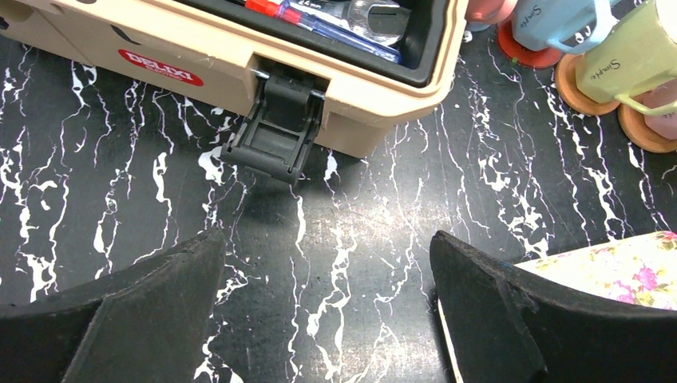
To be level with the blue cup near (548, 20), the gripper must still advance 29.9cm.
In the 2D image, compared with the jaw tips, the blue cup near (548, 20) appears higher.
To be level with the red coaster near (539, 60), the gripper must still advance 32.1cm.
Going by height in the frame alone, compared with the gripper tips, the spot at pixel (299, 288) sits lower.
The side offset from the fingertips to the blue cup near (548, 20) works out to 23.6cm right.
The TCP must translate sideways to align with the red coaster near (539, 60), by 26.1cm right.
